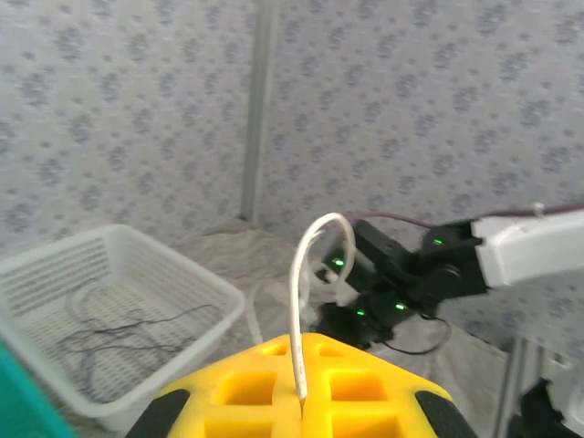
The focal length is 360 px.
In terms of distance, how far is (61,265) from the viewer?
0.619 m

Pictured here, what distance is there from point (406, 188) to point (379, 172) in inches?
2.77

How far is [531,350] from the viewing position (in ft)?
2.282

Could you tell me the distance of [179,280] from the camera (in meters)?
0.631

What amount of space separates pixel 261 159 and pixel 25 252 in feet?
1.858

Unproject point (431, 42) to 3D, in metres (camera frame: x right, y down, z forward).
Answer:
(0.250, -0.329, 0.659)

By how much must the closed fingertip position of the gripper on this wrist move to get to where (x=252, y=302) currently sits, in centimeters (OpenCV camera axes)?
(-8.9, 12.9, 61.7)

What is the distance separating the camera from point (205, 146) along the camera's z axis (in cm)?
84.5

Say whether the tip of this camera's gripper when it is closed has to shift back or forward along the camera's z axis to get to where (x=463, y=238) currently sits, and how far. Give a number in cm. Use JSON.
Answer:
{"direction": "forward", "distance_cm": 26.0}

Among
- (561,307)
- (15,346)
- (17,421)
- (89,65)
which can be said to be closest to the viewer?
(17,421)

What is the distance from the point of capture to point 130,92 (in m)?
0.643

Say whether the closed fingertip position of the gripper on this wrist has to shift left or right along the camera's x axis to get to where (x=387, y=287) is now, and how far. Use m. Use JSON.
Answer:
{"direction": "right", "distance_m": 0.098}

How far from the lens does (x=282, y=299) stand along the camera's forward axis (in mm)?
730

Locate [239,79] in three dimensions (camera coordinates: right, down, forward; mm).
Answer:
(-136, -334, 854)

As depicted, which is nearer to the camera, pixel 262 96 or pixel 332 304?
pixel 332 304

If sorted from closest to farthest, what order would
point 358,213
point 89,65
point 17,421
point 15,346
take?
point 17,421 < point 15,346 < point 89,65 < point 358,213

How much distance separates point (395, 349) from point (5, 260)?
2.211ft

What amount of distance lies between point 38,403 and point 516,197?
773 millimetres

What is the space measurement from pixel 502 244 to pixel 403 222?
1.570 feet

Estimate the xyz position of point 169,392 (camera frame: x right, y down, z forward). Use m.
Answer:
(-0.023, 0.031, 0.063)

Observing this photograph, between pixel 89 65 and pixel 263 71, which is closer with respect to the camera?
pixel 89 65

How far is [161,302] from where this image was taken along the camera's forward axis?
25.76 inches

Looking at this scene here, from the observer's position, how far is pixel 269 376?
0.232 feet

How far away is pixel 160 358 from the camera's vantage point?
0.556 meters

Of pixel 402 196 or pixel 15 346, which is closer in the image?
pixel 15 346

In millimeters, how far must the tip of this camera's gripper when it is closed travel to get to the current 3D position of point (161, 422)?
44

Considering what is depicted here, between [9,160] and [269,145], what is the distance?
563mm
